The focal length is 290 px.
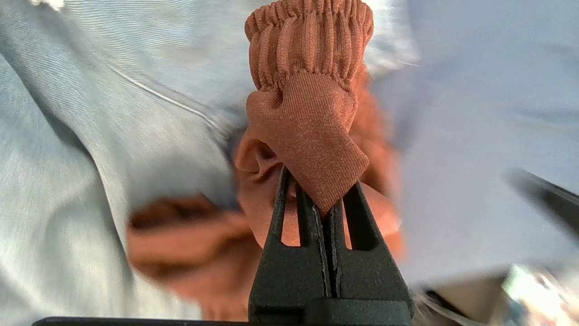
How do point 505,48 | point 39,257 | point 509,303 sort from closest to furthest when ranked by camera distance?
1. point 39,257
2. point 505,48
3. point 509,303

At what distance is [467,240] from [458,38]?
0.40 metres

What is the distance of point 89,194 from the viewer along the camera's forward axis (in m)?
0.20

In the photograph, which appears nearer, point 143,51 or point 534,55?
point 143,51

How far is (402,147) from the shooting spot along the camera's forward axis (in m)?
0.39

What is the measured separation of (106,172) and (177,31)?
0.11 metres

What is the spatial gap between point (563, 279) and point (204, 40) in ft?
4.51

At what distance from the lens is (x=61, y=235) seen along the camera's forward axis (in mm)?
196

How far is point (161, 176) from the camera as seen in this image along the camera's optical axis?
9.12 inches

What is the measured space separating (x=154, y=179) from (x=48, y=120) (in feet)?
0.25

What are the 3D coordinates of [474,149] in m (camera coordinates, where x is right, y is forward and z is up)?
(0.311, 0.486, 0.029)

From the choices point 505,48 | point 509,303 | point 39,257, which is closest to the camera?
point 39,257

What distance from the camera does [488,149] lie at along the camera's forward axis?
1.673ft

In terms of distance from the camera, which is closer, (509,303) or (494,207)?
(494,207)

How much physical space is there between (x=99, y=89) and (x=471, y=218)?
0.62 meters

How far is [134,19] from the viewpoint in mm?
203

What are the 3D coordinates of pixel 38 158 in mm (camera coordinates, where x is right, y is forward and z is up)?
(-147, 170, 5)

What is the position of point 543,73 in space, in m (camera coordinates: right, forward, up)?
(0.467, 0.529, 0.171)

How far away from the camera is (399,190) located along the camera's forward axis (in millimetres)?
417

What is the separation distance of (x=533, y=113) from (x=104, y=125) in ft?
2.26

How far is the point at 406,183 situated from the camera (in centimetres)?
42.1

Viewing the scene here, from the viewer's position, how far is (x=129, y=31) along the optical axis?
0.660 feet

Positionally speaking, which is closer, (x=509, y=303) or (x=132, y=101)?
(x=132, y=101)
